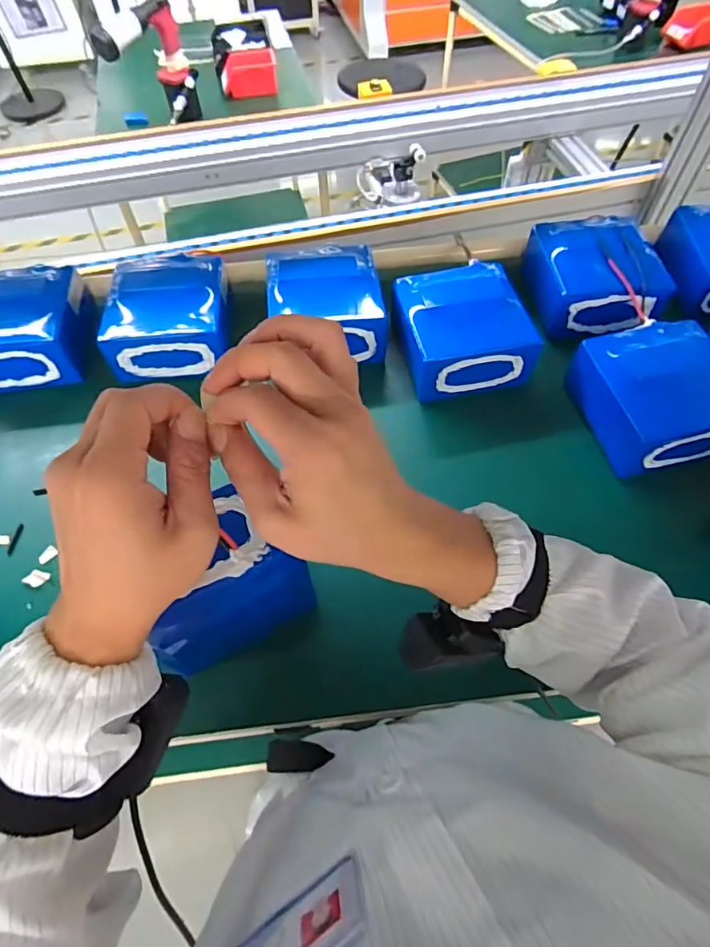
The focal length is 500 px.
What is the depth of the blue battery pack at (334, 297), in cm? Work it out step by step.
Edges: (266, 305), (385, 305)
True span ~ 15.5 cm
Span in the image = 385 - 266 = 119 px
Distance = focal length * true span / span in the image = 500 * 15.5 / 119 = 65.1 cm
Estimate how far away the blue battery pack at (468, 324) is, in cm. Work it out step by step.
Edges: (403, 349), (533, 322)
True span ~ 16.5 cm
Span in the image = sqrt((533 - 403)**2 + (349 - 322)**2) = 133 px
Distance = focal length * true span / span in the image = 500 * 16.5 / 133 = 62.0 cm
